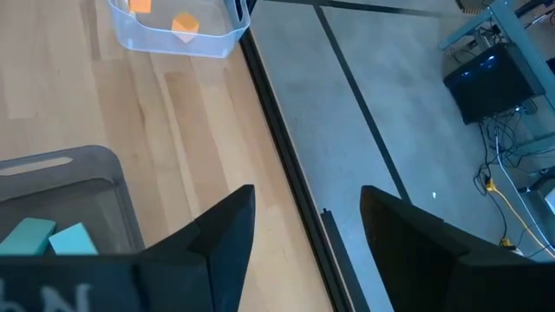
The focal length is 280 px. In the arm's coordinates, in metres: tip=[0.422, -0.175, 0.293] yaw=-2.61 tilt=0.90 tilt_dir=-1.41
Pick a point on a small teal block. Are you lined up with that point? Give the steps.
Small teal block: pixel (26, 242)
Where the gripper would land if it went straight down: (186, 265)
Offset right in the image ~ -0.163 m
Offset up in the image ~ 0.012 m
Image right, in the arm's axes = (cos(yaw), sin(yaw)) = (cos(-2.61), sin(-2.61)) = (-0.862, -0.507)
Image up, in the arm's axes = (-sin(yaw), cos(yaw)) = (0.507, -0.862)
Move = offset right * image right + offset up * image up = -0.163 * (-0.862, -0.507) + 0.012 * (0.507, -0.862) = (0.147, 0.072) m
Goal = tip + move = (0.422, -0.175) + (0.147, 0.072) = (0.569, -0.103) m
Distance to move = sqrt(0.147**2 + 0.072**2) = 0.164 m
Lined up (within 0.02 m)? 0.164 >= 0.02, so no
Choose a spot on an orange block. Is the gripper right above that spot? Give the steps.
Orange block: pixel (186, 22)
Where the gripper would land if it went straight down: (186, 265)
Offset right in the image ~ -0.061 m
Offset up in the image ~ 0.363 m
Image right, in the arm's axes = (cos(yaw), sin(yaw)) = (cos(-2.61), sin(-2.61)) = (-0.862, -0.507)
Image up, in the arm's axes = (-sin(yaw), cos(yaw)) = (0.507, -0.862)
Move = offset right * image right + offset up * image up = -0.061 * (-0.862, -0.507) + 0.363 * (0.507, -0.862) = (0.237, -0.282) m
Goal = tip + move = (0.422, -0.175) + (0.237, -0.282) = (0.659, -0.457) m
Distance to move = sqrt(0.237**2 + (-0.282)**2) = 0.368 m
Lined up (within 0.02 m)? 0.368 >= 0.02, so no
